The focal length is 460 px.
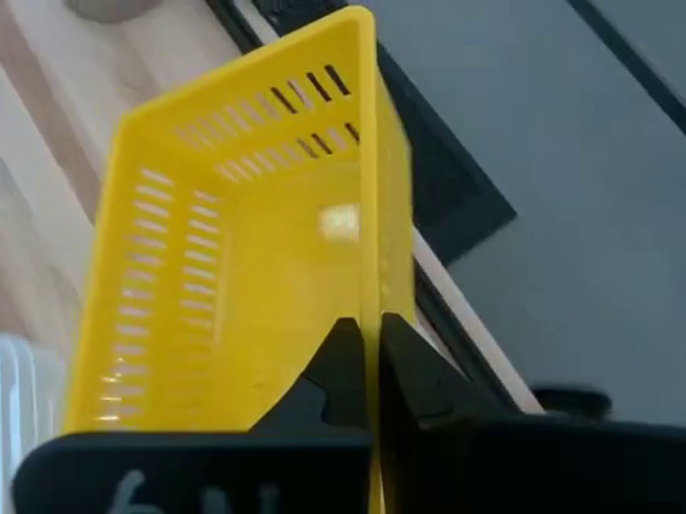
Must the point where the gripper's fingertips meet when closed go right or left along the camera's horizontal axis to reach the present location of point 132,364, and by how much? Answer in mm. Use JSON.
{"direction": "left", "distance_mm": 81}

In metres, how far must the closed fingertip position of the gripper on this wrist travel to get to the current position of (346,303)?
0.068

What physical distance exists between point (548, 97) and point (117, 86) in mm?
1359

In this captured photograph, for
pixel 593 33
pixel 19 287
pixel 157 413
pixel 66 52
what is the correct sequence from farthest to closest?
pixel 593 33
pixel 66 52
pixel 19 287
pixel 157 413

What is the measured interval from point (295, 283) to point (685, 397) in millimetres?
1468

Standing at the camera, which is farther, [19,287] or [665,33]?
[665,33]

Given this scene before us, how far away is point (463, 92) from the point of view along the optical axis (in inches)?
56.12

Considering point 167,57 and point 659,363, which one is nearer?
point 167,57

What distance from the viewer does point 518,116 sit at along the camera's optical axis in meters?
1.437

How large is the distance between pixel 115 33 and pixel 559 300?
1227mm

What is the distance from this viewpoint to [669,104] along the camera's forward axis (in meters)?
1.523

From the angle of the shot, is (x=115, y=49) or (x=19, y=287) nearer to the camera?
(x=19, y=287)

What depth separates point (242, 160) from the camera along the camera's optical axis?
19.6 cm

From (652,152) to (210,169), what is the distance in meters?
1.635

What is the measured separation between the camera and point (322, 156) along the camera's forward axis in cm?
19.0

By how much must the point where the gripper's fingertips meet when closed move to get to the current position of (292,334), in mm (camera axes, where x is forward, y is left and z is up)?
(74, 22, -12)

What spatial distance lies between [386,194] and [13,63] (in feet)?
1.789

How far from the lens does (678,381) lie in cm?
128.4

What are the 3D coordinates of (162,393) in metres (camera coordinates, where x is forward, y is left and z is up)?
(0.176, 0.072, -0.054)

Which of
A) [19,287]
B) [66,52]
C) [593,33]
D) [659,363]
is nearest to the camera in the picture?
[19,287]

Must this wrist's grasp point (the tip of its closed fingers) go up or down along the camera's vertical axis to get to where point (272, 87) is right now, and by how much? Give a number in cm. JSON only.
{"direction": "up", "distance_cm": 7.9}

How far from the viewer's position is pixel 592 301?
131.5 cm

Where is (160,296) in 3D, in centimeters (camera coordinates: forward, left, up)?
(18.3, 7.5, -1.6)

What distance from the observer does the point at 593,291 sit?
1.322 meters

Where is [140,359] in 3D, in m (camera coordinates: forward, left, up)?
(0.171, 0.078, -0.039)

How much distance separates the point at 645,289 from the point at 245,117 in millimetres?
1463

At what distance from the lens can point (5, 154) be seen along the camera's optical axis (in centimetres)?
44.7
